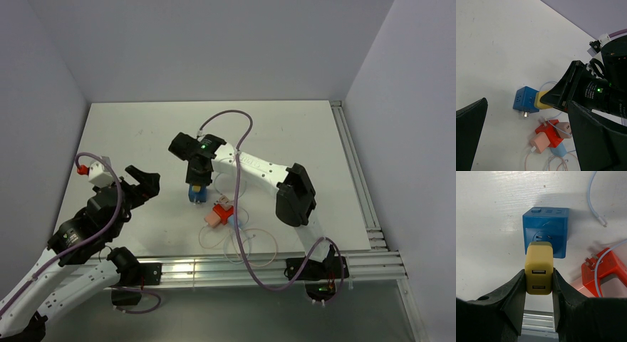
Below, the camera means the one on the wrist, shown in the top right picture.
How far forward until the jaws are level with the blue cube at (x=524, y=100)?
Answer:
128 millimeters in the pointing direction.
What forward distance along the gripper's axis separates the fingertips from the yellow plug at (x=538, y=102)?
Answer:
The yellow plug at (x=538, y=102) is 105 millimeters ahead.
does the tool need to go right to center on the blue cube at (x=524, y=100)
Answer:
no
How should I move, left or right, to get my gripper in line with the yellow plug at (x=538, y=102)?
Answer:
The yellow plug at (x=538, y=102)? right.
